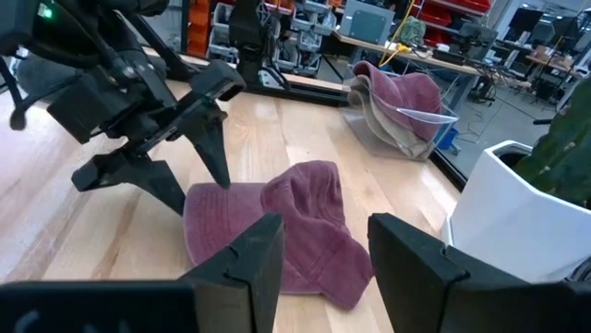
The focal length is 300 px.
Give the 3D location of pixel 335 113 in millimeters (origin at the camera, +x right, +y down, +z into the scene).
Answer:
(87, -130, 690)

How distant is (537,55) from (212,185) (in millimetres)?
5673

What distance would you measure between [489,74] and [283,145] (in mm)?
2935

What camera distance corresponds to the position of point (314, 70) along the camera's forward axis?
235.1cm

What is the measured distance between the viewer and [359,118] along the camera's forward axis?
672mm

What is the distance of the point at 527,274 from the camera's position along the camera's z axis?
0.300 metres

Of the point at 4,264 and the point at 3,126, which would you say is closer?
the point at 4,264

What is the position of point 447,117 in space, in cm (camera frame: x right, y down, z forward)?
(26.3, -9.2, 52.3)

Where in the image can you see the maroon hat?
[287,227]

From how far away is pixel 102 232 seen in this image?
0.934 feet

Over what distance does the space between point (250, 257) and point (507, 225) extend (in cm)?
31.7

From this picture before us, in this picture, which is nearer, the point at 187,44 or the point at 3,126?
the point at 3,126

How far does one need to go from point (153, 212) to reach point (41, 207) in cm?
10.2

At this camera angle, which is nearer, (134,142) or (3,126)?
(134,142)

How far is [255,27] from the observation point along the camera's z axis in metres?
0.571

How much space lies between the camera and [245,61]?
0.633 metres

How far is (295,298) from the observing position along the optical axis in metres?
0.278

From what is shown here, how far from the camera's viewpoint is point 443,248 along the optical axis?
7.3 cm
